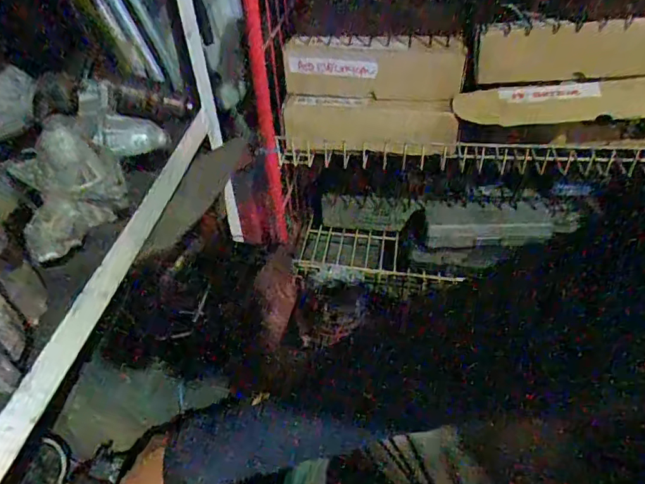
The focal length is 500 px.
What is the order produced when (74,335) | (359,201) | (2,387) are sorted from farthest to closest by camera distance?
1. (359,201)
2. (74,335)
3. (2,387)

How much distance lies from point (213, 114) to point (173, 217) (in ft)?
0.674

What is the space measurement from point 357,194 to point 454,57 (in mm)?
316

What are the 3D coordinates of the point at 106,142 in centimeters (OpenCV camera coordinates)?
(-23.6, -10.8, 54.6)

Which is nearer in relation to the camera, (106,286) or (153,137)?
(106,286)

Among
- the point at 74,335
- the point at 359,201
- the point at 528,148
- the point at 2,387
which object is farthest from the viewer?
the point at 359,201

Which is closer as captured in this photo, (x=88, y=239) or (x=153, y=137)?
(x=88, y=239)

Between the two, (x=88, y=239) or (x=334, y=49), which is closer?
(x=88, y=239)

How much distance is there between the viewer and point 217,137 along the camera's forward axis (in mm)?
720

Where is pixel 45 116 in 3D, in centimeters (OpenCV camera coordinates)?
(-24.9, -11.3, 44.9)

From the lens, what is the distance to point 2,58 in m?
0.486

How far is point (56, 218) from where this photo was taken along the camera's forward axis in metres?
0.453

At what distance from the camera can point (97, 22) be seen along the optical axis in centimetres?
61.6

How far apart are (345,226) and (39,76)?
2.074 ft

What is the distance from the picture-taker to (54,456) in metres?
0.541

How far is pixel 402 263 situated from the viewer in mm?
995

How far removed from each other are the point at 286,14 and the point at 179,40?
0.191m

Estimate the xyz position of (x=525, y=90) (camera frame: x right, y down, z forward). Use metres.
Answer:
(0.284, -0.212, 0.703)

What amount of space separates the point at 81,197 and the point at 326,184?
0.489 m

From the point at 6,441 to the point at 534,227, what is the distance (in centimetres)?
85.1

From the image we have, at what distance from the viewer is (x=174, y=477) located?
0.468m

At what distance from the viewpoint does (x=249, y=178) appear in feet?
2.703

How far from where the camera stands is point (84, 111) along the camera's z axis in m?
0.549
